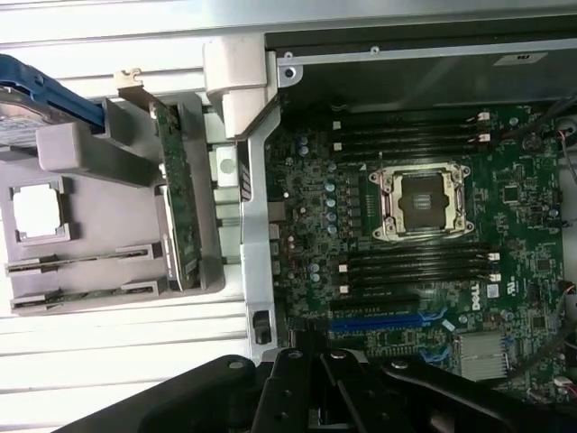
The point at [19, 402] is 0.0 cm above the table.
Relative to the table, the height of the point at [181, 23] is 0.0 cm.
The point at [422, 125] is 1.8 cm above the table.
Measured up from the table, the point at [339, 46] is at 16.6 cm.
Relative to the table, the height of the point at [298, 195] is 1.6 cm.
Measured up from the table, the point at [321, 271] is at 1.6 cm.
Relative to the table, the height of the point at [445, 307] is 2.3 cm.
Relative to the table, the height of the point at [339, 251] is 1.5 cm.
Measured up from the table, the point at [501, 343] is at 1.6 cm.
